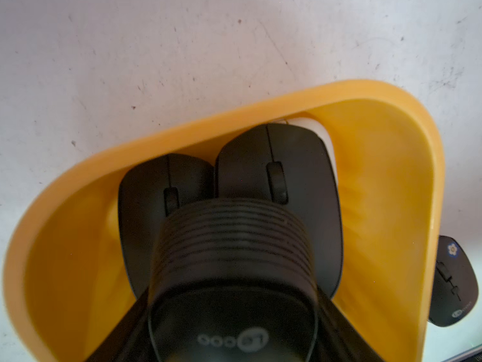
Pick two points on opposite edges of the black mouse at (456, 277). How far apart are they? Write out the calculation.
Physical size ≈ 7.0 cm
Edge pixels: (451, 325), (460, 247)
Apparent size = sqrt((460 - 451)^2 + (325 - 247)^2) = 79 px
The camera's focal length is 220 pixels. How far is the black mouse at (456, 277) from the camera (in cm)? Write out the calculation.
Distance = focal length * physical size / apparent size = 220 * 7.0 / 79 = 19.5 cm
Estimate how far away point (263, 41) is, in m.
0.118
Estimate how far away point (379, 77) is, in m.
0.140
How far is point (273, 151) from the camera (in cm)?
9.3
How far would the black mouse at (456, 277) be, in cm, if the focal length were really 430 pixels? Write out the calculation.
Distance = focal length * physical size / apparent size = 430 * 7.0 / 79 = 38.1 cm
